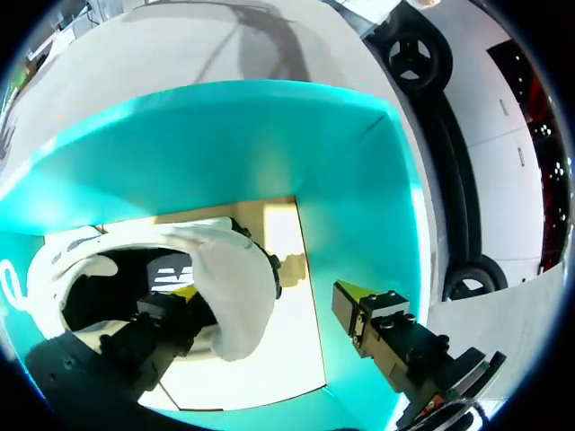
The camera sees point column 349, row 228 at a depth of 115 mm.
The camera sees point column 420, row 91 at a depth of 1385 mm.
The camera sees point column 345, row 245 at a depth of 122 mm.
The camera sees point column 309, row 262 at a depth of 186 mm.
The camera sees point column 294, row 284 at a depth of 187 mm.
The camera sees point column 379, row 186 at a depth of 84 mm.
